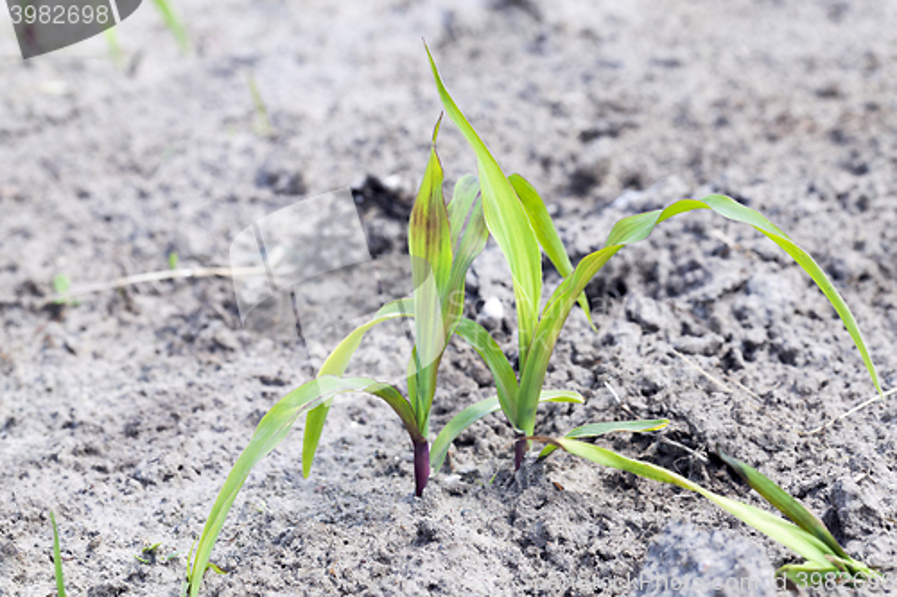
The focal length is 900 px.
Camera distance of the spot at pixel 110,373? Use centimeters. roughly 41.1cm
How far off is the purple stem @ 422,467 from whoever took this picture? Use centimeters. roughly 31.1cm
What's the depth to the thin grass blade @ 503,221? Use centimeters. roughly 28.3cm
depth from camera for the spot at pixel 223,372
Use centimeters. roughly 40.3cm
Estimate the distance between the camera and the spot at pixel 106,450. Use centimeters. roughly 35.7cm
